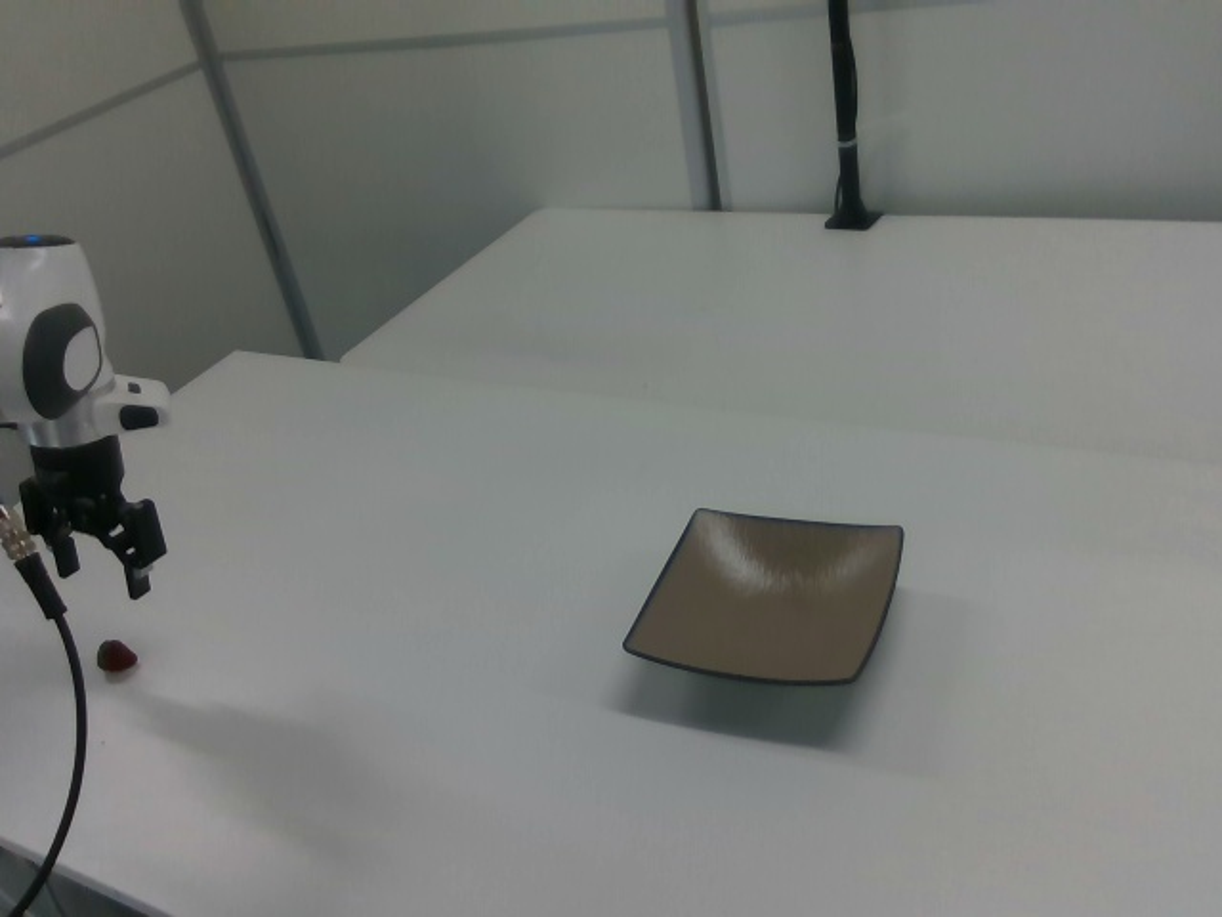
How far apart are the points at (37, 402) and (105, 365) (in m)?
0.132
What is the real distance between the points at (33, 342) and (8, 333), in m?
0.019
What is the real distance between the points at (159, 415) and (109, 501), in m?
0.097
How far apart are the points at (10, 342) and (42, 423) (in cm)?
13.6
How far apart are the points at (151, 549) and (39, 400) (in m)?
0.226
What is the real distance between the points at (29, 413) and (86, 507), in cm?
18.6
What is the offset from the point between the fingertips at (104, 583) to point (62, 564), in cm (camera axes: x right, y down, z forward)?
-4.2, -1.9, 0.1
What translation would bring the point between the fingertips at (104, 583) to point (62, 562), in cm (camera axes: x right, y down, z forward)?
-4.2, -2.1, 0.0
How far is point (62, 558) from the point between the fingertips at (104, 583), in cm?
4.8
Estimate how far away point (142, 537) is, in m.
1.079
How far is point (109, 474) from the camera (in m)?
1.071
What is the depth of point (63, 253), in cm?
97.2
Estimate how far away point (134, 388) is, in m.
1.067
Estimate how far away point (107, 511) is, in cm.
107.9
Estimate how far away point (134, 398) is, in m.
1.050
